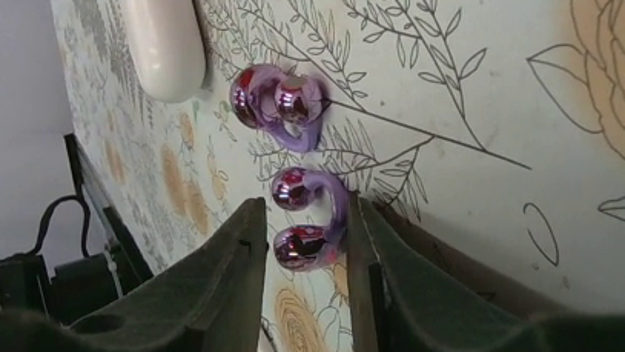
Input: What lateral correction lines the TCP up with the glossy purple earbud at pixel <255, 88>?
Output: left by 1.4 centimetres
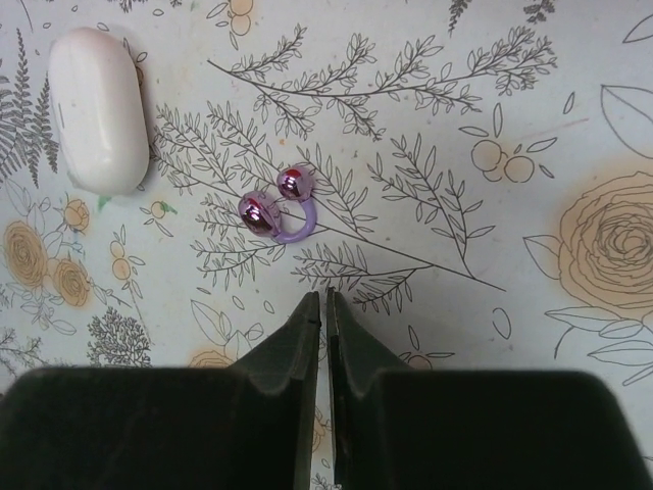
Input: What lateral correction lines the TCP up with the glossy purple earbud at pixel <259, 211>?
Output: left by 2.3 centimetres
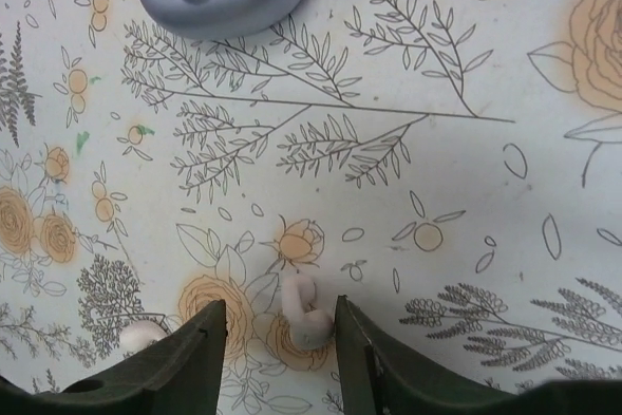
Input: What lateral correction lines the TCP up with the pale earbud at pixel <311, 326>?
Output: right by 1.1 centimetres
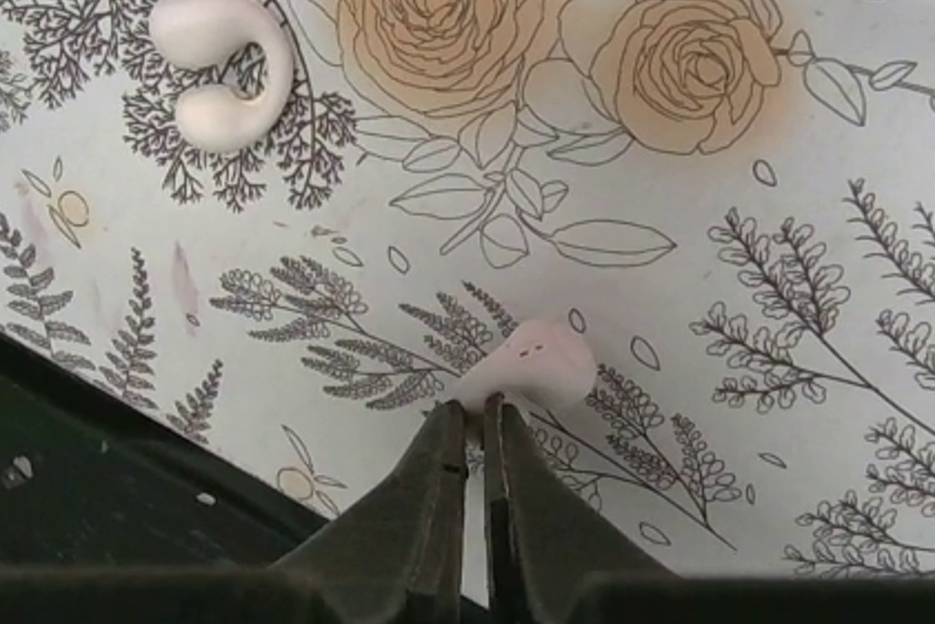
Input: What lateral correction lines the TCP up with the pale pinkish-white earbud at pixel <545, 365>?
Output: right by 1.2 centimetres
